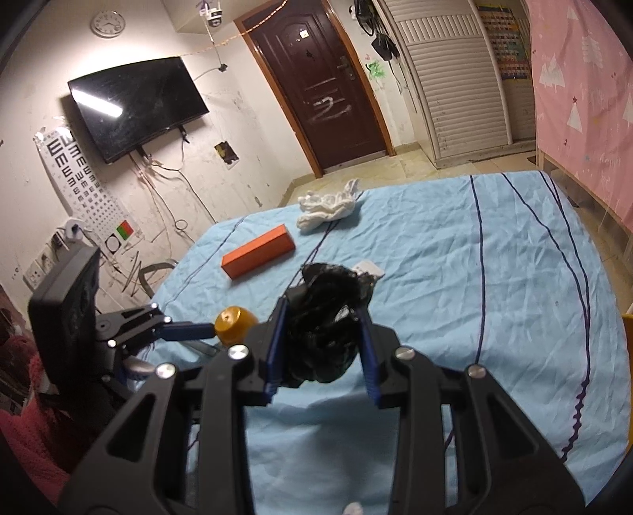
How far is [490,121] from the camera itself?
1.400 m

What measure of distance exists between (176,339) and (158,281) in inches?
39.02

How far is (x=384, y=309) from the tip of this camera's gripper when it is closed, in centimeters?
6.2

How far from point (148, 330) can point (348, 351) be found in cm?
17.4

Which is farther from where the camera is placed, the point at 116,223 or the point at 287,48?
the point at 287,48

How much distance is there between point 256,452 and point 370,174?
2333mm

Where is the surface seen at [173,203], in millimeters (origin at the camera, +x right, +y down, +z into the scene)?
(-831, -265, 1182)

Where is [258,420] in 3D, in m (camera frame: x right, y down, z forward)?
(-0.042, 0.116, 0.132)

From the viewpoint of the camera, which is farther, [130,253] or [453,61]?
[453,61]

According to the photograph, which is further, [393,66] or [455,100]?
[393,66]

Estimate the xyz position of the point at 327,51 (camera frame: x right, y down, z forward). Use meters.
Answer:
(0.063, -1.920, 1.780)

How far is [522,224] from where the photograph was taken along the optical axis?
0.159m

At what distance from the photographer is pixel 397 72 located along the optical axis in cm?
156.3

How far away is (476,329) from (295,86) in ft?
8.579

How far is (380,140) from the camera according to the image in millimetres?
2313

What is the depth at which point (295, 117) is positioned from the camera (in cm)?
227.7

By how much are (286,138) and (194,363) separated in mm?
2597

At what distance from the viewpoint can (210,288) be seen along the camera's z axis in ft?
0.970

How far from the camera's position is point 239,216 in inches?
68.61

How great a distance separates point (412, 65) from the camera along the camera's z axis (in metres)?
1.280

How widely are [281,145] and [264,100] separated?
551 mm

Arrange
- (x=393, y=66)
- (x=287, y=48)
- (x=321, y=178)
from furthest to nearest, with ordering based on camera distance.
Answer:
(x=321, y=178) > (x=287, y=48) > (x=393, y=66)

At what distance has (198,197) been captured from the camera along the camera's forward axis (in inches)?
54.24

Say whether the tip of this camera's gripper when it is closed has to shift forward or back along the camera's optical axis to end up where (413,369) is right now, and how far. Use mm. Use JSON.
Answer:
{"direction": "back", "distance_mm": 61}

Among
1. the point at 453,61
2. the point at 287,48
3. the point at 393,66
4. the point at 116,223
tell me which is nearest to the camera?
the point at 116,223

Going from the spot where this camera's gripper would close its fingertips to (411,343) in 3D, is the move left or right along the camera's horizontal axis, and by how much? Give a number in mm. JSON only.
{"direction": "right", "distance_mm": 56}

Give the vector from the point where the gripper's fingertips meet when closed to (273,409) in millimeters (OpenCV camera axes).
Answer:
(-32, 68, 4)
